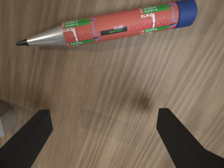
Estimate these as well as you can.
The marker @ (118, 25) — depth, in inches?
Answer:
3.5 in.
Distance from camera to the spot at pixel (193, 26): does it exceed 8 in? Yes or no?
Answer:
No.
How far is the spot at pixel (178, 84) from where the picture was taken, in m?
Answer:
0.123 m.
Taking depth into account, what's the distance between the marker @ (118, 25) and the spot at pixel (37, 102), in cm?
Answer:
10.0 cm.
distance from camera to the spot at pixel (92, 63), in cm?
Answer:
11.3 cm.
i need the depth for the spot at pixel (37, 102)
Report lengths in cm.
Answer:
12.3 cm.
